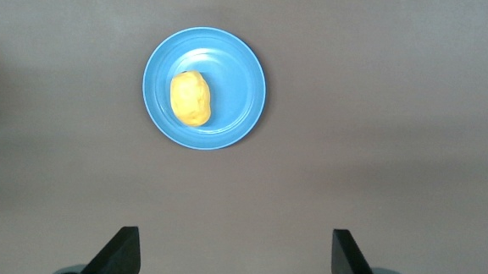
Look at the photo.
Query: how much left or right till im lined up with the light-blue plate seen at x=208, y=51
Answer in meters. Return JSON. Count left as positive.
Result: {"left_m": 0.070}
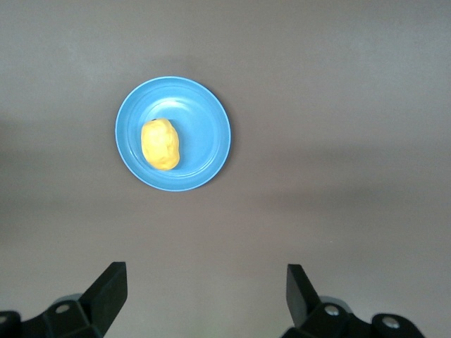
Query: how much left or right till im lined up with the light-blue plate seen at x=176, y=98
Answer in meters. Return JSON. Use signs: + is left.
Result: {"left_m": 0.073}
